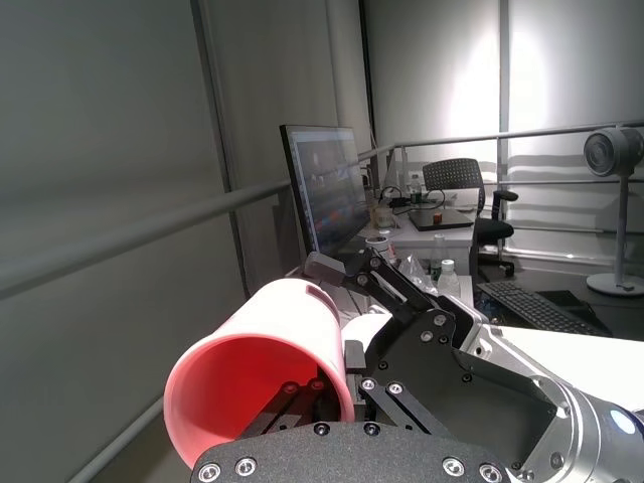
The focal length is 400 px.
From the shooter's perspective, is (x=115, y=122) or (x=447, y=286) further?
(x=447, y=286)

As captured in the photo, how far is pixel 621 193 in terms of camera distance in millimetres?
2301

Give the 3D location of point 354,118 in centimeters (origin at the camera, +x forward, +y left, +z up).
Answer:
(287.5, -26.3, 89.5)

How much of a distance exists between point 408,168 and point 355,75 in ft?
2.685

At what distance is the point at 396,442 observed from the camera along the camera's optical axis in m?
0.091

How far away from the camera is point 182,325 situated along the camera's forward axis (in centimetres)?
112.4

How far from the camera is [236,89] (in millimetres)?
1415

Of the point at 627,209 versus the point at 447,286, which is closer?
the point at 447,286

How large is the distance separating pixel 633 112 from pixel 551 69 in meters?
0.542

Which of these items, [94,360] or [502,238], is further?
[502,238]

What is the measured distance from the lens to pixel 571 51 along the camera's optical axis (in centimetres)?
245.4

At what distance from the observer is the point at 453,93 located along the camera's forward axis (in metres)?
2.858

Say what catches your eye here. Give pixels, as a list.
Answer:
- cup [273, 341]

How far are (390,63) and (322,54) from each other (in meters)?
0.962

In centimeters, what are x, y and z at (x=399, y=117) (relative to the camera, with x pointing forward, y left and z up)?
(309.8, -64.0, 97.4)

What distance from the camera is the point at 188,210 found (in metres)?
0.843

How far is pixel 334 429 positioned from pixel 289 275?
4.072 feet

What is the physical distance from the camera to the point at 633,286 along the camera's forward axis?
94.93 inches
